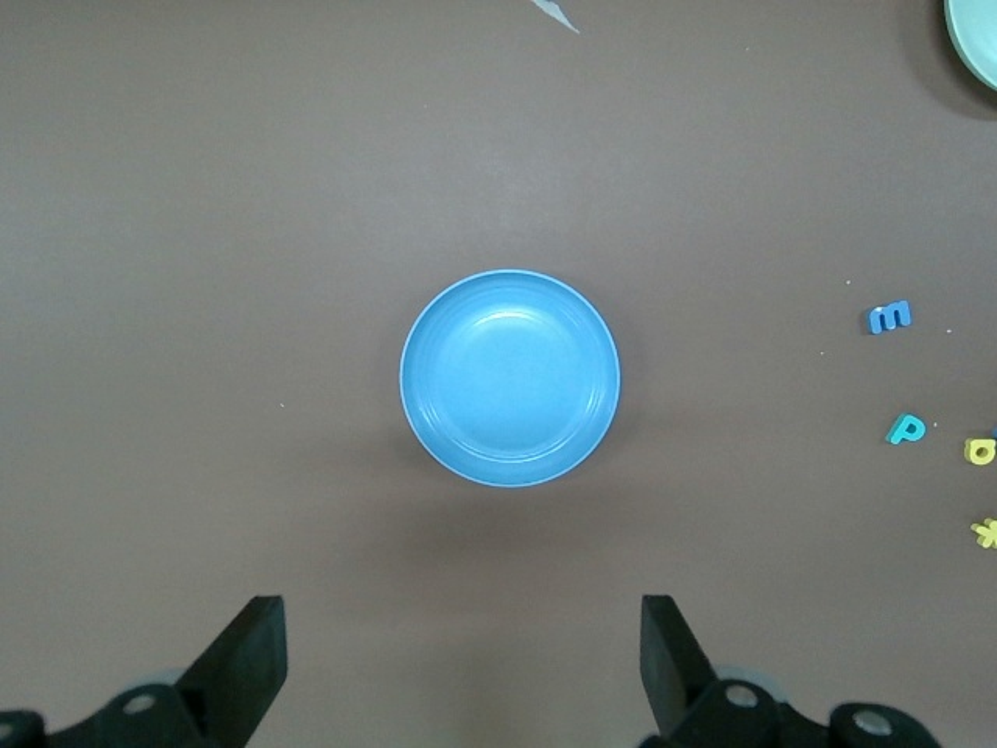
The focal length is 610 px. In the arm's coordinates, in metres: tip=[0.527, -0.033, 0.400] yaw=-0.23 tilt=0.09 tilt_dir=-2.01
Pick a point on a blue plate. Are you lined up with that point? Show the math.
Blue plate: at (510, 362)
Where the gripper would land: (499, 373)
Offset right in the picture: about 0.010 m
Offset up in the picture: about 0.011 m
Picture right, in the arm's axes = (cos(yaw), sin(yaw)) = (cos(-0.23), sin(-0.23)) = (0.974, -0.228)
Picture up, in the arm's axes = (-sin(yaw), cos(yaw)) = (0.228, 0.974)
Move = offset right * picture right + offset up * picture up = 0.010 * (0.974, -0.228) + 0.011 * (0.228, 0.974) = (0.012, 0.008) m
Target = tip + move = (0.527, -0.033) + (0.012, 0.008) = (0.539, -0.025) m
Distance to move = sqrt(0.012^2 + 0.008^2) = 0.014 m
Lined up (within 0.02 m)? 0.014 < 0.02, so yes
